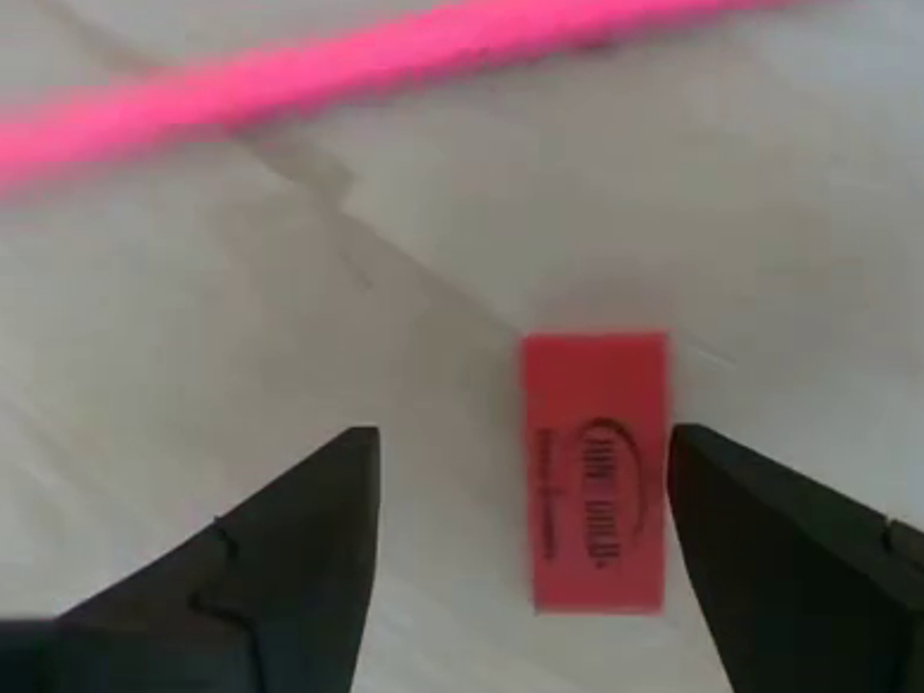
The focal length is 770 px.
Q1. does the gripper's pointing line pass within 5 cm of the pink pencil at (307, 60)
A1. Nope.

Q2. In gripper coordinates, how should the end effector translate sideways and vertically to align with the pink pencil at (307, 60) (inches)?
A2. It's 1.2 in left and 2.1 in up in the gripper's frame.

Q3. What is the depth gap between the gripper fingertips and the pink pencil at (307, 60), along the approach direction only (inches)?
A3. About 0.5 in, forward only.

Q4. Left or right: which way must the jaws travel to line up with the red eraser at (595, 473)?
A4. Easy: right.

